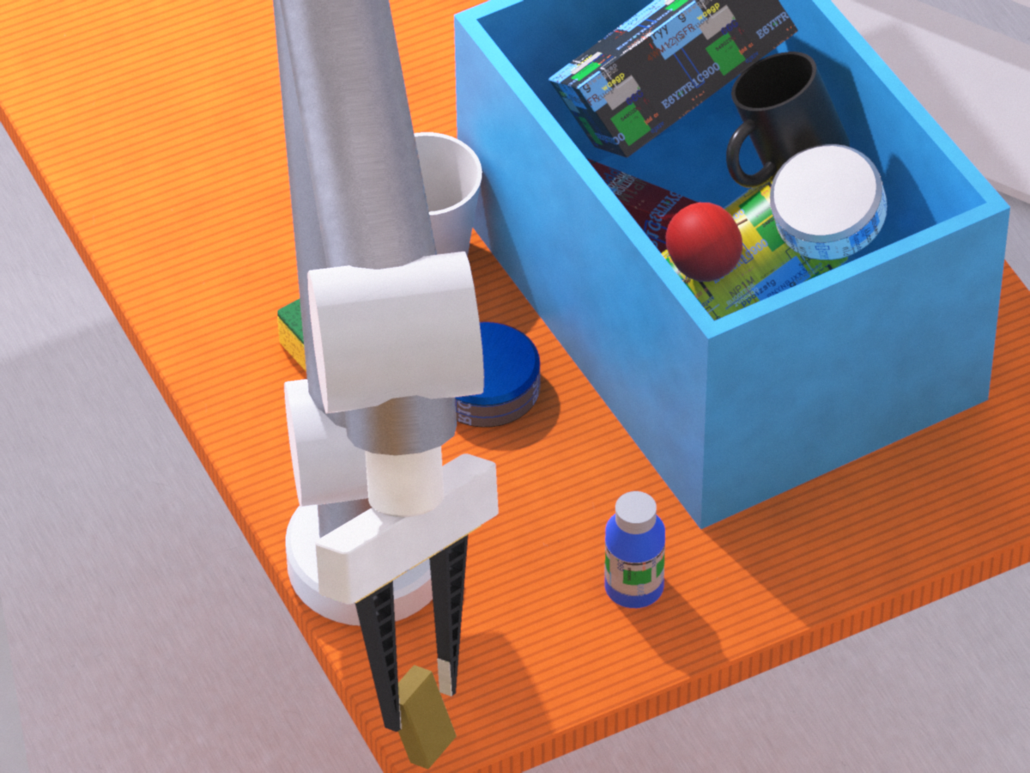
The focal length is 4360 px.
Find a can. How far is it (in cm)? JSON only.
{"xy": [828, 202], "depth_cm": 325.5}
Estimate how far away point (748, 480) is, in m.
3.290
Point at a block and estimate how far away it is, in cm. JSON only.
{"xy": [423, 718], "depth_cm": 289.5}
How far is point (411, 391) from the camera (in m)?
2.762
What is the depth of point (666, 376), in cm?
324.2
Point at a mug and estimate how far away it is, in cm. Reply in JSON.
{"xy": [781, 114], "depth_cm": 327.7}
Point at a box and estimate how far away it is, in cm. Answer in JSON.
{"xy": [665, 66], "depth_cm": 330.8}
